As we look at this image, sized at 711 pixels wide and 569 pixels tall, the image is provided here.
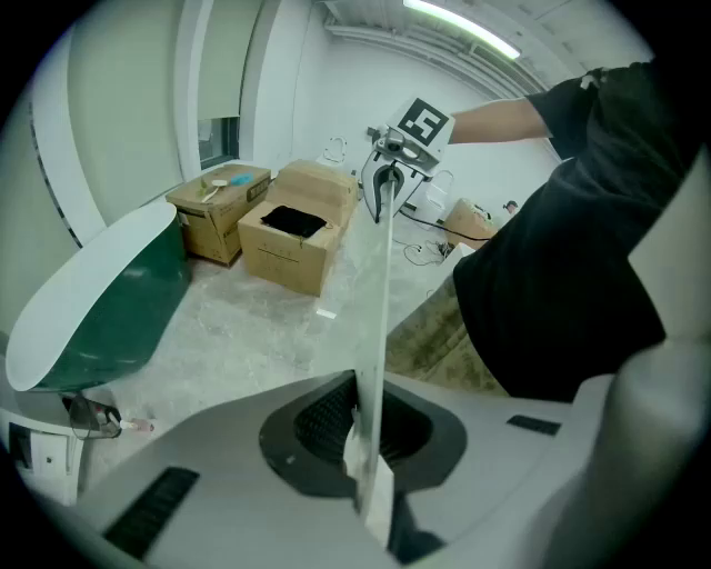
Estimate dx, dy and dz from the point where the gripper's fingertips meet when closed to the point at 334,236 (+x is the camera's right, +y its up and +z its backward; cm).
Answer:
(-11.9, 34.3, -83.6)

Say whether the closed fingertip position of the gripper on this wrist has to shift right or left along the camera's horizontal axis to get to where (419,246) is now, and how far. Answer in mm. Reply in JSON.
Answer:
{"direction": "right", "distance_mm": 898}

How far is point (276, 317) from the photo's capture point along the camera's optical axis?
1.00 meters

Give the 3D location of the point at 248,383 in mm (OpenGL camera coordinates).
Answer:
(-546, -506, -710)

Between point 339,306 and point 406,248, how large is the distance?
129.9 cm

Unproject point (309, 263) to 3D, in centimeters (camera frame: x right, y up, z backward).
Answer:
(-26.1, 13.0, -95.7)

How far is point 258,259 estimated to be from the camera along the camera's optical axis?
989mm

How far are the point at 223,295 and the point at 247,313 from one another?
0.24 meters

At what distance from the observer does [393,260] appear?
180.0cm

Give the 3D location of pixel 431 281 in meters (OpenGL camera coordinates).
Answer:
(0.868, 0.049, -1.784)

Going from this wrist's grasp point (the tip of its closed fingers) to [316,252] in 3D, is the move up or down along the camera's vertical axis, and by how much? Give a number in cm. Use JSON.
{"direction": "up", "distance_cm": 23.4}

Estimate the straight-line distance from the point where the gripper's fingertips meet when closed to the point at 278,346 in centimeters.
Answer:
94.8

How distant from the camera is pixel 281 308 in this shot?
105.4cm

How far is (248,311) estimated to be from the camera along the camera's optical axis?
963mm

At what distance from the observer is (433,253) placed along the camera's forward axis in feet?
7.26

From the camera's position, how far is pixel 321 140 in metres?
2.28

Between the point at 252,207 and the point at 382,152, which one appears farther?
the point at 252,207

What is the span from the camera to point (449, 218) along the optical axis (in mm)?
3106

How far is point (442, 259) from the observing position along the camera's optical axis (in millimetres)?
2198

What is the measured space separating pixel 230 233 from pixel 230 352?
76.8 cm

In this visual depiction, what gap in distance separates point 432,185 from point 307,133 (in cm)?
242.1

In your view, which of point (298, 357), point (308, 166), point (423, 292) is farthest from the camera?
point (423, 292)

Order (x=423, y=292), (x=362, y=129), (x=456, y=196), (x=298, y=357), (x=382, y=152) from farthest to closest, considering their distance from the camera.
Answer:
(x=456, y=196), (x=362, y=129), (x=423, y=292), (x=298, y=357), (x=382, y=152)

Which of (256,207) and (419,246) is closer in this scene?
(256,207)

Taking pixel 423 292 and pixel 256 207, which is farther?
pixel 423 292

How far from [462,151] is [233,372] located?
4.18 m

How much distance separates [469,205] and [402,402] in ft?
12.56
